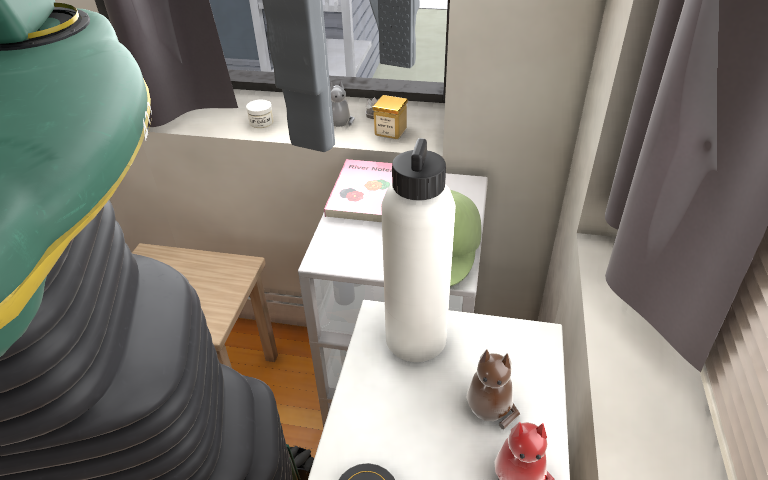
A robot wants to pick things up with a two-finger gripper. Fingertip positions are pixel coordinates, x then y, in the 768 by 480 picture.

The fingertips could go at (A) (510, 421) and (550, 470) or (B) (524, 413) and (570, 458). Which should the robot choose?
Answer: A

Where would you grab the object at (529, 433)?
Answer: [[499, 436], [556, 455]]

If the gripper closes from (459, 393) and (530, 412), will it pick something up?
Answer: No

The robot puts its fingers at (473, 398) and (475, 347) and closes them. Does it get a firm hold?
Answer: No

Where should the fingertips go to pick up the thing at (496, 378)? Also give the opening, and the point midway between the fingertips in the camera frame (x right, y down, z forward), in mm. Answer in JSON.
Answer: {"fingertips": [[468, 368], [519, 378]], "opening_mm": 61, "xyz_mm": [133, 161, 703]}

